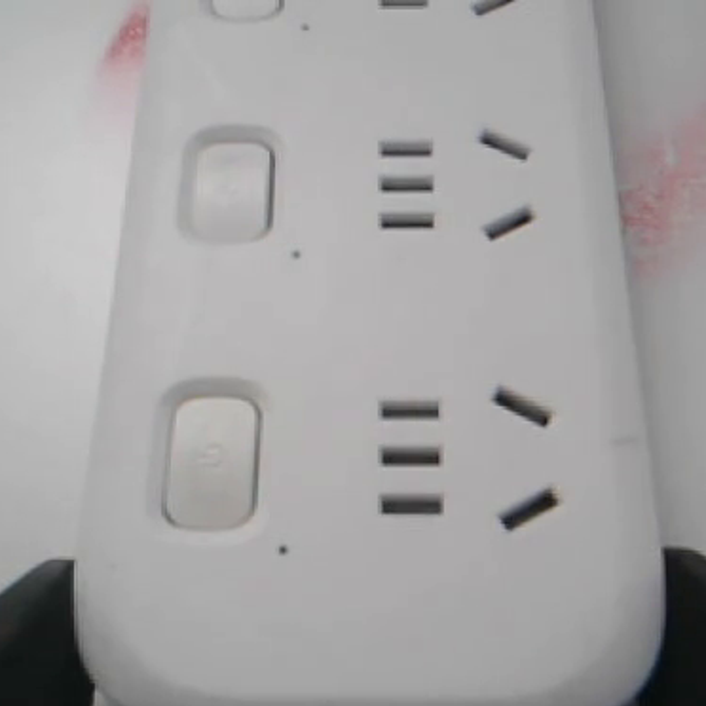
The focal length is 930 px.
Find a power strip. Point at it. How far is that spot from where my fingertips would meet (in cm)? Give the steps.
Where the fingertips would meet: at (372, 662), depth ≈ 12.0 cm
Power strip: at (369, 536), depth ≈ 10.4 cm
Ahead = object depth - fingertip depth = 10.4 - 12.0 = -1.6 cm
Right of the fingertips ≈ -0.1 cm
Down from the fingertips ≈ -1.8 cm
Straight-line distance = √(ahead² + right² + down²) = √((-1.6)² + (-0.1)² + (-1.8)²) = 2.4 cm
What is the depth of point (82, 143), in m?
0.171
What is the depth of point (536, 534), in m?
0.104
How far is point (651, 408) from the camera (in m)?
0.148
